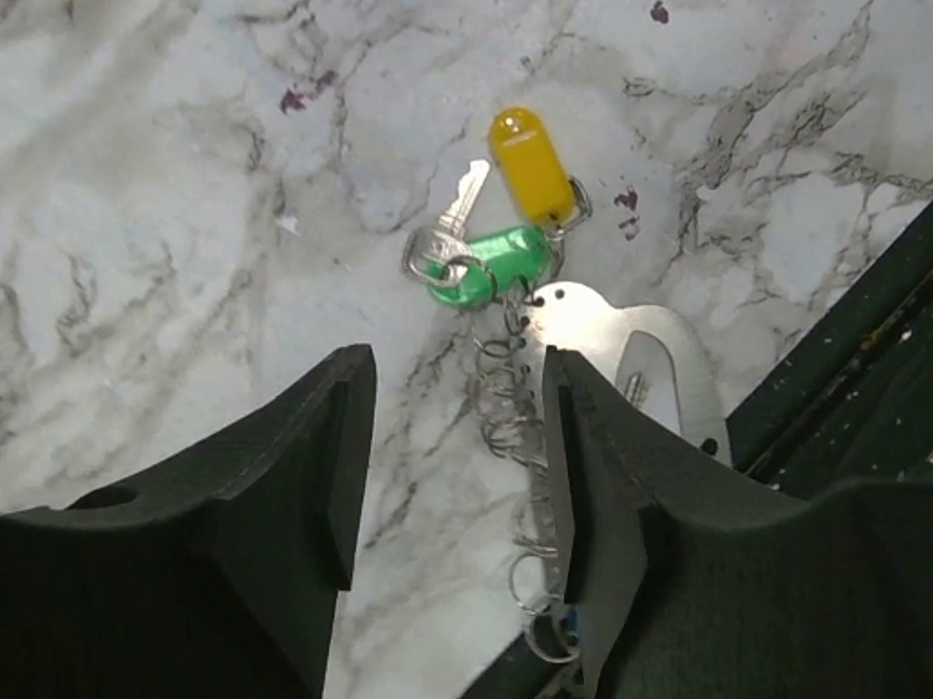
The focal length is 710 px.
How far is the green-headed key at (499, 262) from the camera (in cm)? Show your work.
True size ≈ 4.9 cm
Edges: (431, 293), (546, 242)
Size in pixels = √((546 - 431)² + (293 - 242)²) = 126 px
Distance = focal length × true size / size in pixels = 710 × 4.9 / 126 = 27.6 cm
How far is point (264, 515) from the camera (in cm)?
8.0
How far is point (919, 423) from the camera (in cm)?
30.2
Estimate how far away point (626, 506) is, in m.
0.071
